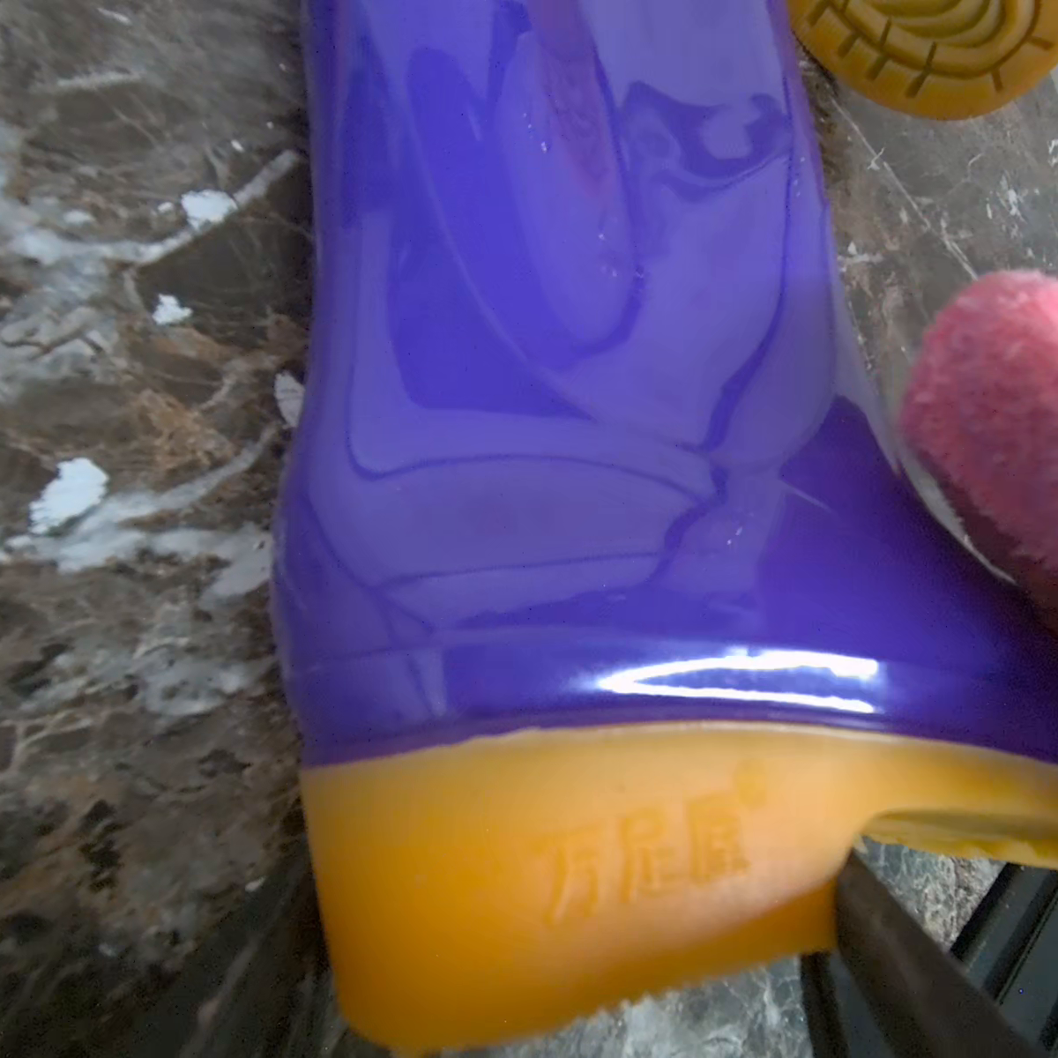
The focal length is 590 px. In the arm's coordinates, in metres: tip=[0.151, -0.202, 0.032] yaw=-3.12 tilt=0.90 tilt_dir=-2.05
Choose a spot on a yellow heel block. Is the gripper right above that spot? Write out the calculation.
Yellow heel block: at (936, 56)
Going straight down, the gripper lands at: (562, 863)
Offset right in the image ≈ 0.177 m
Offset up in the image ≈ 0.270 m
Image right, in the arm's axes = (cos(yaw), sin(yaw)) = (cos(-3.12), sin(-3.12)) = (-1.000, -0.022)
Image up, in the arm's axes = (-sin(yaw), cos(yaw)) = (0.022, -1.000)
Move = offset right · image right + offset up · image up = 0.177 · (-1.000, -0.022) + 0.270 · (0.022, -1.000) = (-0.171, -0.274) m
Target = tip + move = (0.151, -0.202) + (-0.171, -0.274) = (-0.020, -0.476) m
Length of the move = √((-0.171)² + (-0.274)²) = 0.323 m
Lined up (within 0.02 m)? 0.323 ≥ 0.02, so no
